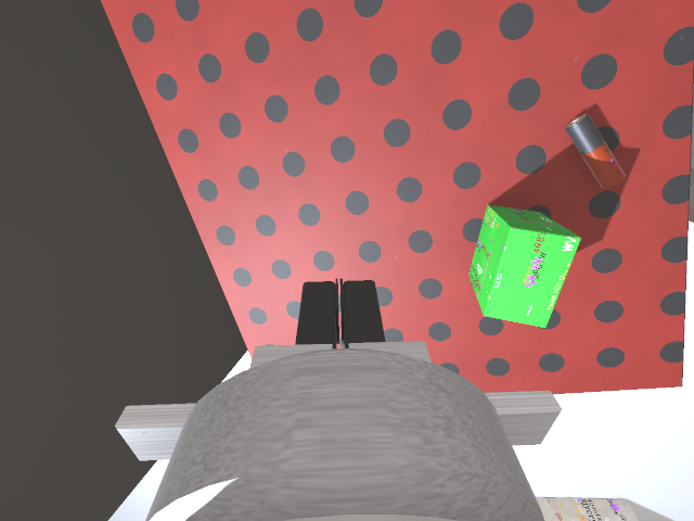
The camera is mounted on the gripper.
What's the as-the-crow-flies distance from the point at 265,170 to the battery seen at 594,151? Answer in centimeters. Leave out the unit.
31.4
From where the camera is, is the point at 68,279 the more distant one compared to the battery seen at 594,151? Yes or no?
Yes
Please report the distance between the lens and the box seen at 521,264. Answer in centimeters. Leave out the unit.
24.6
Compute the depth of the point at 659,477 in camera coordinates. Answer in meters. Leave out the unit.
1.156
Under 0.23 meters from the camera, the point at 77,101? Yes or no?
No
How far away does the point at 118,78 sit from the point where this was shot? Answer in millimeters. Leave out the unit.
532
